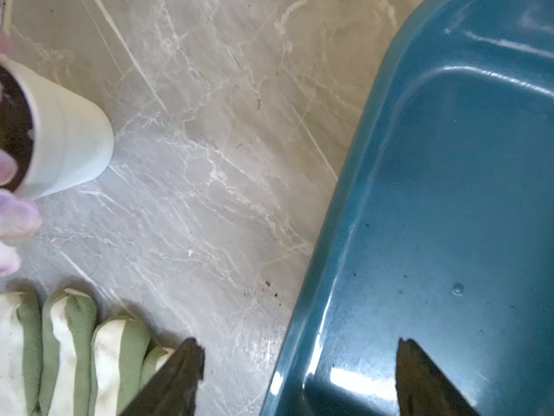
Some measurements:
(1) Would a straight-line move of 0.45 m from the gripper's fingertips be enough to reach the work glove at (53, 367)? Return a boolean.
Solution: true
(2) If the work glove at (53, 367) were slid to the purple flower pot at (63, 132), which way would it move in the image, down or up?
Solution: up
(3) Horizontally, is the gripper to the left or right of the purple flower pot at (63, 132) in the frame?
Solution: right
